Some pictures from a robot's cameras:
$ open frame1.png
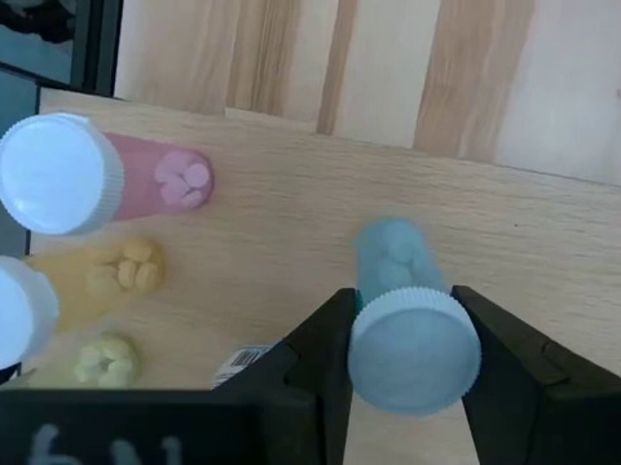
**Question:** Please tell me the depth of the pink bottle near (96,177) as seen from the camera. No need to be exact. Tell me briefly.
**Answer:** The pink bottle near (96,177) sits about 90 mm away.

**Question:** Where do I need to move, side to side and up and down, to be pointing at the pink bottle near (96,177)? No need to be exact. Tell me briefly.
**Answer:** You'd go 68 mm to the left and 36 mm up.

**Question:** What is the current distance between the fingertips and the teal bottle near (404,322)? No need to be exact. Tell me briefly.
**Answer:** About 31 mm straight-line.

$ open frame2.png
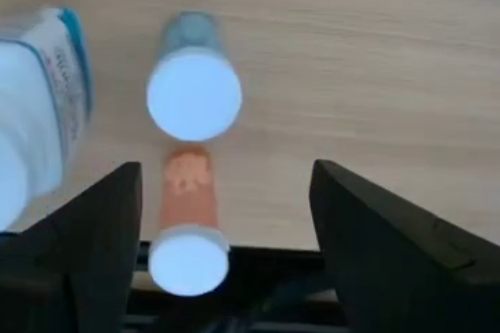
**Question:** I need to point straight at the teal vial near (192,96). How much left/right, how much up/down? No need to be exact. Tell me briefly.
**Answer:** Slide 9 mm to the left and 14 mm up.

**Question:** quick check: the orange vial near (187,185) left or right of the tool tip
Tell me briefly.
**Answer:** Left, that's it.

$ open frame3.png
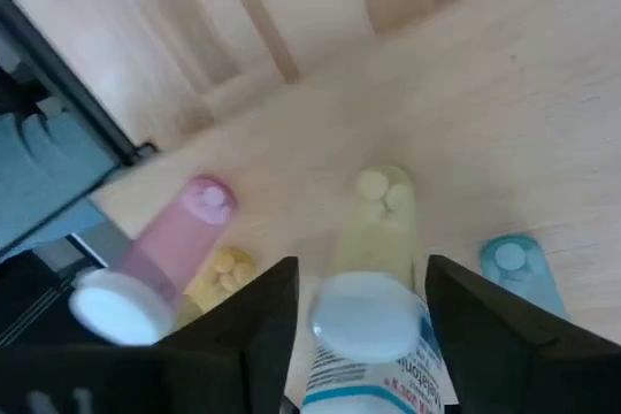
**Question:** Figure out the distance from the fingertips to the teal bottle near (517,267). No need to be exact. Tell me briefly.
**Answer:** About 60 mm.

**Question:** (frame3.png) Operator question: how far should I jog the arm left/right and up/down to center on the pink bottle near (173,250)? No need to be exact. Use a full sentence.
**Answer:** The move is 62 mm to the left and 1 mm up.

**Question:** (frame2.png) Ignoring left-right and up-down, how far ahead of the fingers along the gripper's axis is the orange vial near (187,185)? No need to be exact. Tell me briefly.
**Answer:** Roughly 68 mm ahead of the tips.

